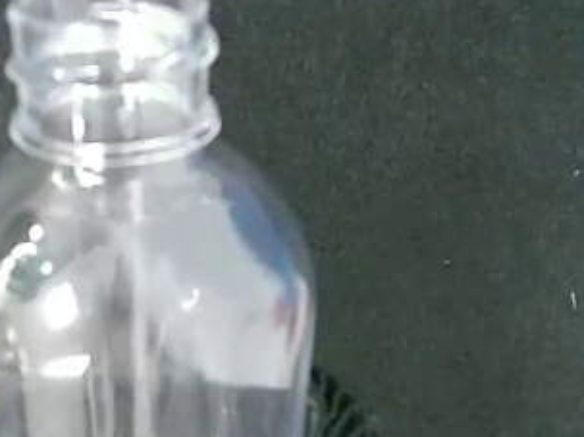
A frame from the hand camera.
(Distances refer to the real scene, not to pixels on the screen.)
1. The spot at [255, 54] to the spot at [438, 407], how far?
around 0.086 metres
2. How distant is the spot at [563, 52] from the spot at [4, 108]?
around 0.116 metres
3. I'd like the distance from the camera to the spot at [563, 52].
around 0.195 metres
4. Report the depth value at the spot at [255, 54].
around 0.179 metres
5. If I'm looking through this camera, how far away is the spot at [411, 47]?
around 0.187 metres
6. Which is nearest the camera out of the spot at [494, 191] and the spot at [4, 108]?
the spot at [4, 108]
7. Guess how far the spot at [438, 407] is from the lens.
around 0.196 metres
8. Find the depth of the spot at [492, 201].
around 0.194 metres
